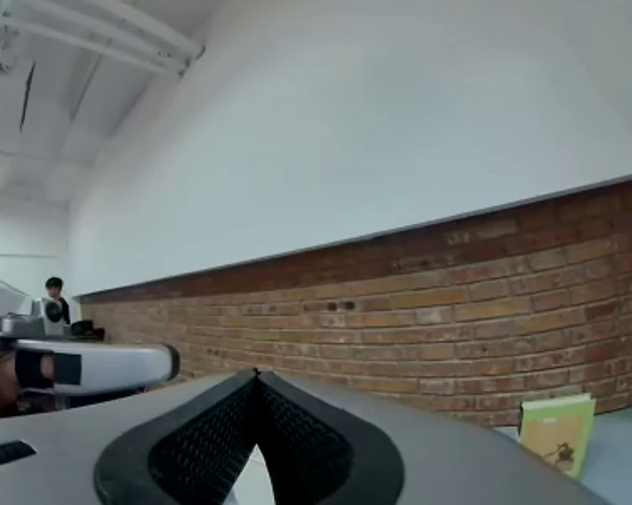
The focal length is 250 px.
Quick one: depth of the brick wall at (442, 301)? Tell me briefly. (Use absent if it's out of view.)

Estimated at 31.3 inches.

